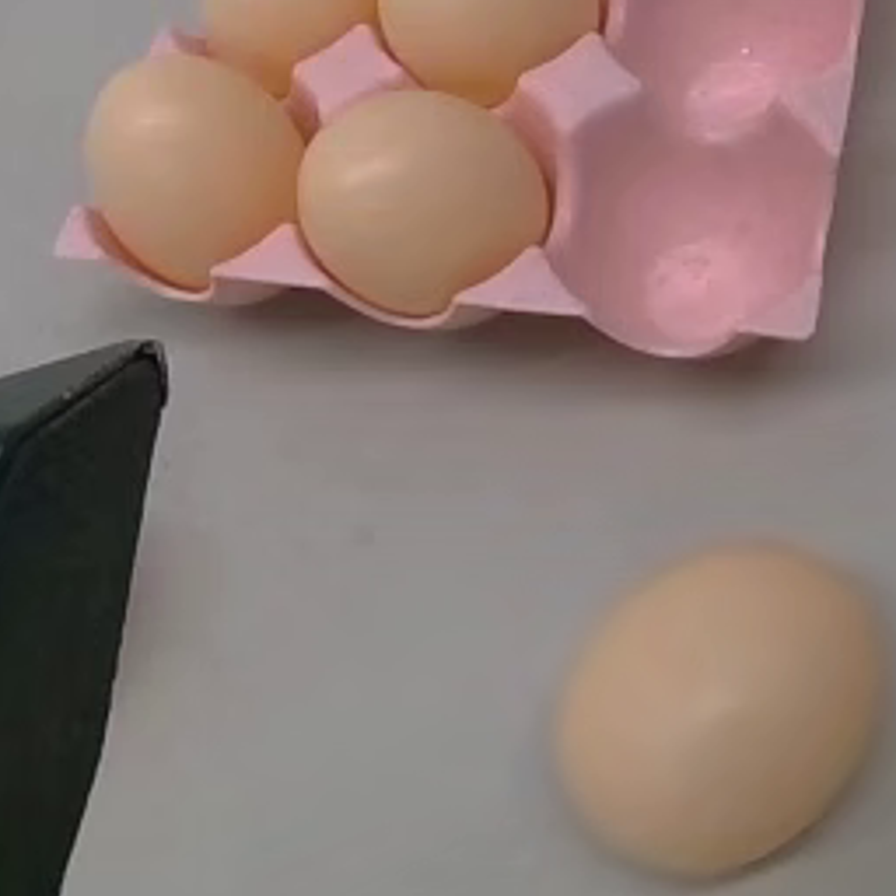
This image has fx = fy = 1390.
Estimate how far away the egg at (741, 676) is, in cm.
17.9
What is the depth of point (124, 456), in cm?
9.3
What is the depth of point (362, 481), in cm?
23.5
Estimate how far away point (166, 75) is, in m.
0.242
